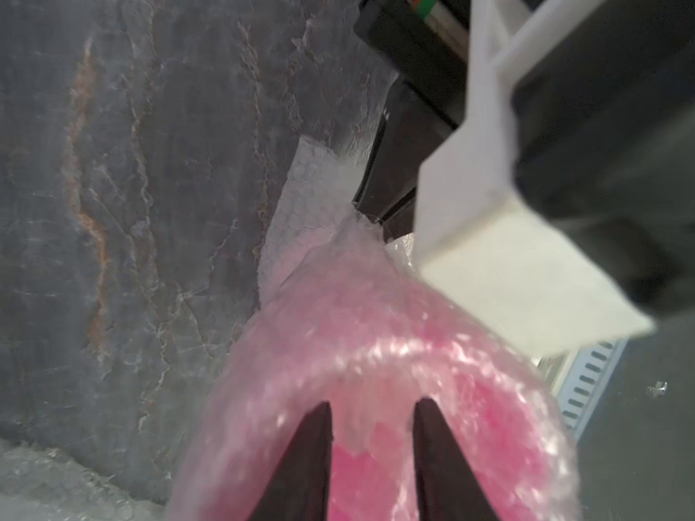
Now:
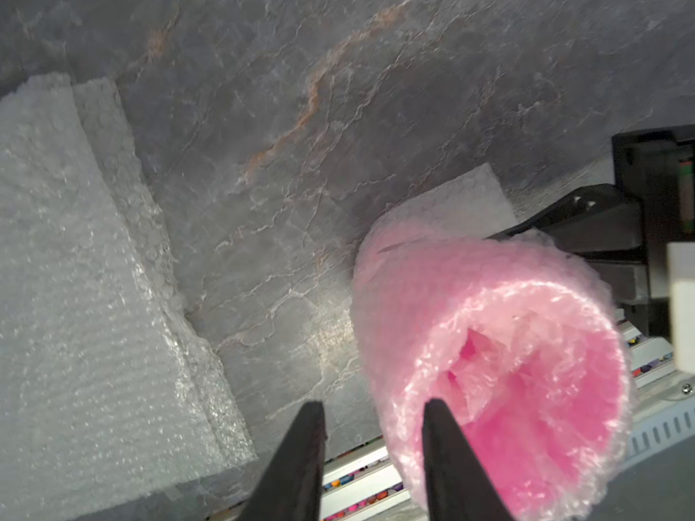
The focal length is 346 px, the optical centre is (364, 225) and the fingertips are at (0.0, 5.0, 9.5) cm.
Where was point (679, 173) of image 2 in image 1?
[421, 13]
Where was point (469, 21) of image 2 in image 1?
[168, 7]
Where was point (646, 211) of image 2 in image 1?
[422, 88]
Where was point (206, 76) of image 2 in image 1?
out of view
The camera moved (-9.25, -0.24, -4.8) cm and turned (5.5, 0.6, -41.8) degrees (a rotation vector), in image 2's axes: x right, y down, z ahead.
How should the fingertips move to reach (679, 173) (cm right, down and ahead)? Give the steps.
Same point in image 1: (421, 13)
Lens distortion: small
With the camera's turn undone = (421, 13) rotated by (-5.5, -0.6, 41.8) degrees = (525, 139)
Shift in x = 525 - 679 = -154 px
Pixels from centre = 525 - 364 = 161 px
Depth = (focal length · move right - pixels from centre · move ahead) / shift = (346 · (-9.25) - 161 · (-4.8)) / (-154) = (-3200.5 - (-772.8)) / (-154) = -2427.7 / (-154) = 15.8 cm
Right of the camera ≈ 14.4 cm
Down from the camera ≈ -2.2 cm
Offset = (right, down, depth) - fingertips = (14.4, -2.2, 15.8) - (0.0, 5.0, 9.5) = (14.4, -7.2, 6.3) cm
Between the fingers? no
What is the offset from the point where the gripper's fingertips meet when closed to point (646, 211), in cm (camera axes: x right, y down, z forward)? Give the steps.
Same point in image 1: (422, 88)
Lens distortion: small
With the camera's turn undone = (422, 88) rotated by (-5.5, -0.6, 41.8) degrees = (480, 192)
Shift in x = 480 - 646 = -166 px
Pixels from centre = 480 - 364 = 116 px
Depth = (focal length · move right - pixels from centre · move ahead) / shift = (346 · (-9.25) - 116 · (-4.8)) / (-166) = (-3200.5 - (-556.8)) / (-166) = -2643.7 / (-166) = 15.9 cm
Right of the camera = (x - centre x) · depth / focal length = (646 - 364) · 15.9 / 346 = 13.0 cm
Down from the camera = (y - centre y) · depth / focal length = (211 - 225) · 15.9 / 346 = -0.6 cm
Offset = (right, down, depth) - fingertips = (13.0, -0.6, 15.9) - (0.0, 5.0, 9.5) = (13.0, -5.6, 6.4) cm
Between the fingers? no
